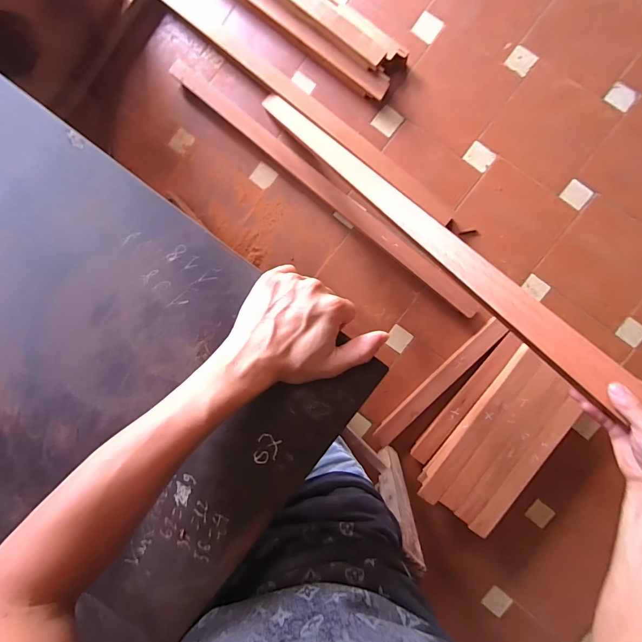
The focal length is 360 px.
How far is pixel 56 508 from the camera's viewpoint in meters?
0.26

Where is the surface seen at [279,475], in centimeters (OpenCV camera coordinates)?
(-4.1, 15.1, 35.3)

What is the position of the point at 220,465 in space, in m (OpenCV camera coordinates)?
(-0.101, 0.144, 0.359)

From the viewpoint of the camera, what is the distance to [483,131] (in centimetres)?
109.3

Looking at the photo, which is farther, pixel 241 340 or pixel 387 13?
pixel 387 13

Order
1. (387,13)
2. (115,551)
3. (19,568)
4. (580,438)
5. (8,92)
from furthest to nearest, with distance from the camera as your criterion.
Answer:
1. (387,13)
2. (580,438)
3. (8,92)
4. (115,551)
5. (19,568)

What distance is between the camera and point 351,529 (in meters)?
0.45

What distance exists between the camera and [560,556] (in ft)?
3.51

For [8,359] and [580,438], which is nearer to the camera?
[8,359]

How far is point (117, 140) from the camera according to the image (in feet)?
3.93

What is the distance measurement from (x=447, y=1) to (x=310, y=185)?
0.69 metres

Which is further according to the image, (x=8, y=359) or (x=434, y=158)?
(x=434, y=158)

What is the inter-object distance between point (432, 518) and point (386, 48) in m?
1.50

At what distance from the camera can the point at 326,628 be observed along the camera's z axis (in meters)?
0.27

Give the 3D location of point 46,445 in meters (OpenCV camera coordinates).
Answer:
(-0.286, 0.130, 0.376)

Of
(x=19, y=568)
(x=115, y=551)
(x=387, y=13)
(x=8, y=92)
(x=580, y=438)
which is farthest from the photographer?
(x=387, y=13)

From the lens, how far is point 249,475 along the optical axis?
35.7 cm

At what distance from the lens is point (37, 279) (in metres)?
0.38

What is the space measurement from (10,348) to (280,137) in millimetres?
1023

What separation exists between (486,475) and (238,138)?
129.7cm

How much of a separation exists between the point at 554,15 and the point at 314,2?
72.1 centimetres

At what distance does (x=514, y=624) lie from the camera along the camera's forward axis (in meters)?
1.09

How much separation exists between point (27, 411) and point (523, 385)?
1.08 metres
